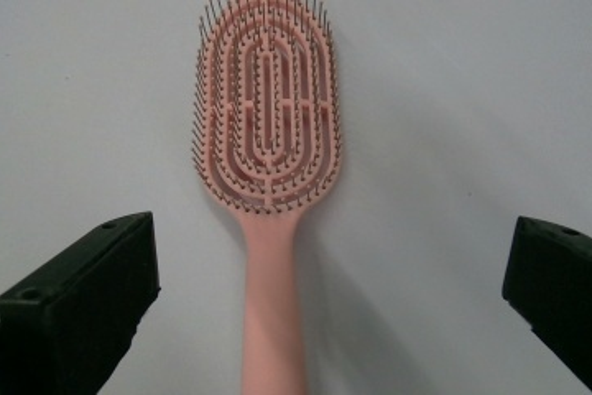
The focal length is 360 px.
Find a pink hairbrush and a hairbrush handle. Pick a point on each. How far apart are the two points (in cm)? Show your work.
Pink hairbrush: pixel (267, 147), depth ≈ 17.3 cm
Hairbrush handle: pixel (273, 372), depth ≈ 13.9 cm
Offset in the image plane ≈ 9.3 cm
Depth offset = 17.3 - 13.9 = 3.4 cm
Distance = √(offset in the image plane² + depth offset²) = √(9.3² + 3.4²) = 9.9 cm
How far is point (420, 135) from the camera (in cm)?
18.8
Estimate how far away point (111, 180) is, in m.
0.19
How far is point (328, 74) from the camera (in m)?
0.19
